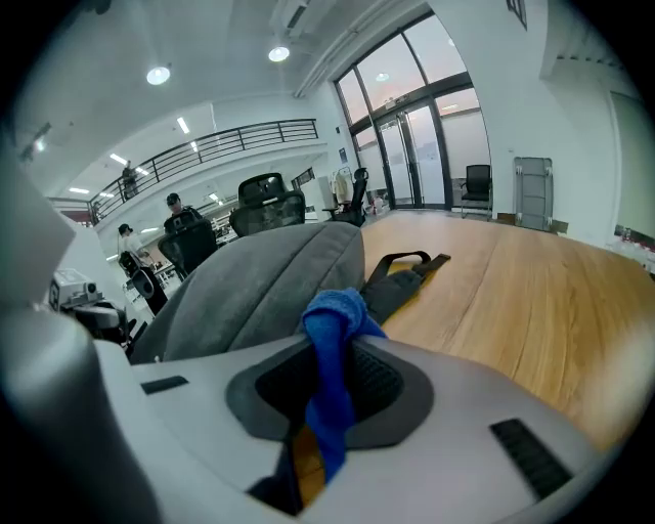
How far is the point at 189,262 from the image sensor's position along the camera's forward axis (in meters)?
1.174

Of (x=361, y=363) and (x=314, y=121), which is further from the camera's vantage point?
(x=314, y=121)

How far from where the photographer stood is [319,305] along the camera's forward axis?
101 millimetres

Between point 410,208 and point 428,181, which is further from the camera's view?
point 410,208

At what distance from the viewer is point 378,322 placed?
20.5 centimetres

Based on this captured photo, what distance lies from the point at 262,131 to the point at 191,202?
9.761 ft

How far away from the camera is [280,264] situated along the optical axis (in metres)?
0.162

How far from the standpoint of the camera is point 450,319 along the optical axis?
6.75 inches

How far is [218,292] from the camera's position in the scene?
0.136m

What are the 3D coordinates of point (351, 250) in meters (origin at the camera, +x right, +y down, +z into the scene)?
(0.032, -0.011, 0.219)

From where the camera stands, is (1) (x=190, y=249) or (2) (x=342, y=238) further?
(1) (x=190, y=249)

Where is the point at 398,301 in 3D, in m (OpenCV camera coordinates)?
(0.109, 0.068, 0.224)

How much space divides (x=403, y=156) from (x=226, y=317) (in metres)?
4.492

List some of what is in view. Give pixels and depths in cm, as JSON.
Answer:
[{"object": "blue cloth", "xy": [334, 317], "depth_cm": 9.7}, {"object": "backpack", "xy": [260, 287], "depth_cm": 14.0}]

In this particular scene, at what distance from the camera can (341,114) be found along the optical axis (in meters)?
3.680

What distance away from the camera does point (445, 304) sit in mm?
196

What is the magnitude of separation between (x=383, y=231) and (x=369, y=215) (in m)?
3.898

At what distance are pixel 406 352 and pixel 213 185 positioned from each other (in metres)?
5.349
